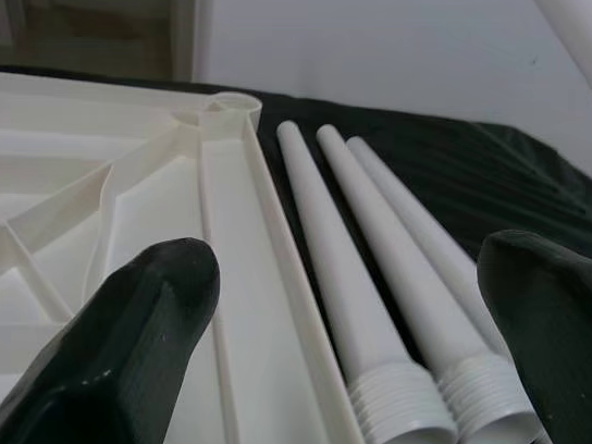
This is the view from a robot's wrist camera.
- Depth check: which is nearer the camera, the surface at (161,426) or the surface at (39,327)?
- the surface at (161,426)
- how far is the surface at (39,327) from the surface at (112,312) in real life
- approximately 14.7 centimeters
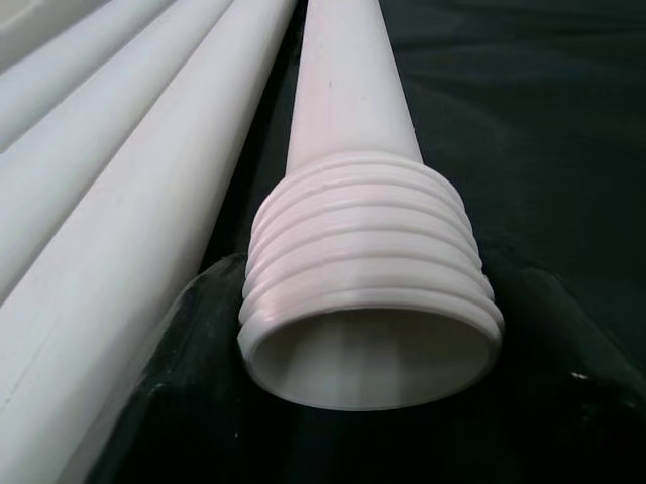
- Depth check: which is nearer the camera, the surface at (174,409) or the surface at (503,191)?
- the surface at (174,409)
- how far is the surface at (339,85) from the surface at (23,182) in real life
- approximately 9.6 centimeters
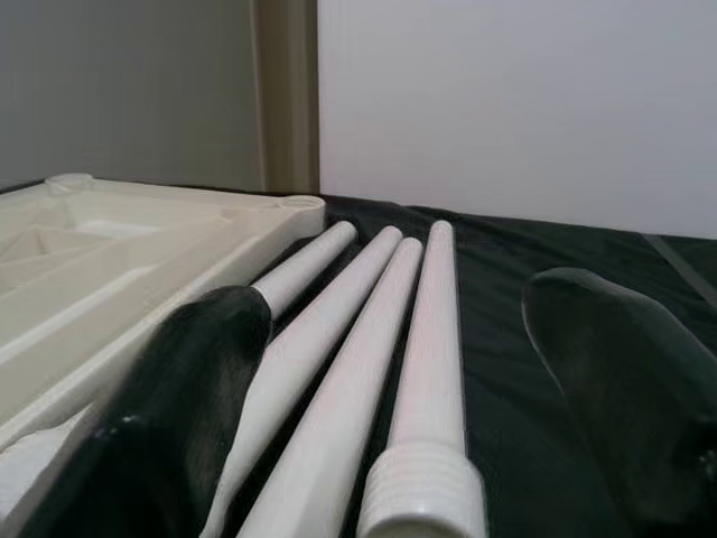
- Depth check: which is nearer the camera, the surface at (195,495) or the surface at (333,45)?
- the surface at (195,495)
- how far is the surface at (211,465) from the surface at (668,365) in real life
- approximately 6.8 centimeters
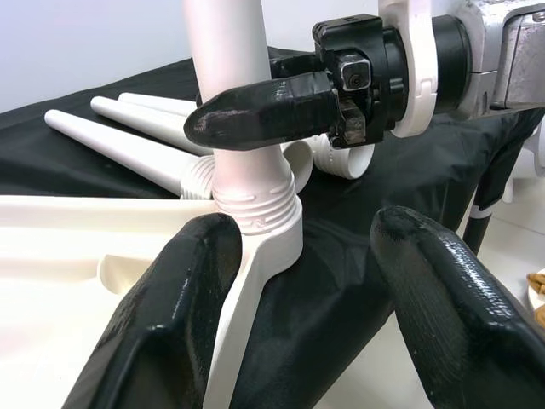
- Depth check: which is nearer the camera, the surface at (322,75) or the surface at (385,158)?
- the surface at (322,75)
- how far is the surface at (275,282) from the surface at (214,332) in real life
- approximately 13.8 centimeters
